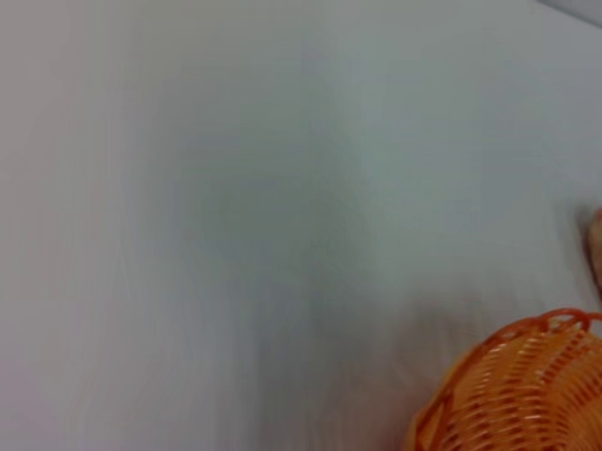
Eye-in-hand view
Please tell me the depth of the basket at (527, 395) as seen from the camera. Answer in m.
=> 0.249 m
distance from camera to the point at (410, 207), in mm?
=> 285 mm
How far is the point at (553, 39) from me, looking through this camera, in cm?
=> 44.9 cm
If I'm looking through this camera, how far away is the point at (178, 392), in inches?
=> 7.4 in
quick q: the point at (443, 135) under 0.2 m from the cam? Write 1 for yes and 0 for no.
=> 0
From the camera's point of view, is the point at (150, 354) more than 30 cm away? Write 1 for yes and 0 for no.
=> 0
